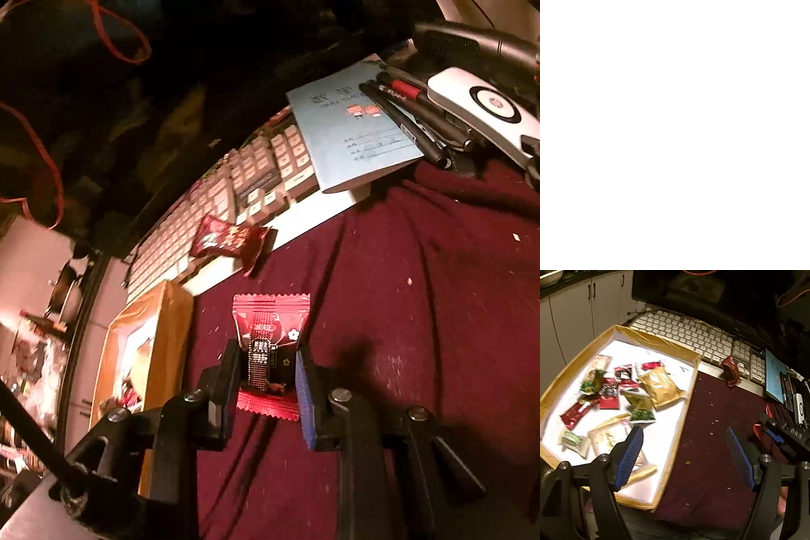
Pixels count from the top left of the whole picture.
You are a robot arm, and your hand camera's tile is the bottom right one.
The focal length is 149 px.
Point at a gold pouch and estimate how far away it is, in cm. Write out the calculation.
Location: (659, 386)
Opposite edges: (651, 369), (671, 402)
Size in pixels = sqrt((671 - 651)^2 + (402 - 369)^2) = 39 px
Real size: about 7.2 cm
Depth = focal length * real size / size in pixels = 149 * 7.2 / 39 = 27.5 cm
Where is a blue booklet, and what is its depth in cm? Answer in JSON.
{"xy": [774, 376], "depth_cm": 38.2}
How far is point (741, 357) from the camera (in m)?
0.40
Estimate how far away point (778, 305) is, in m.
0.29
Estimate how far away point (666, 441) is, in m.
0.23
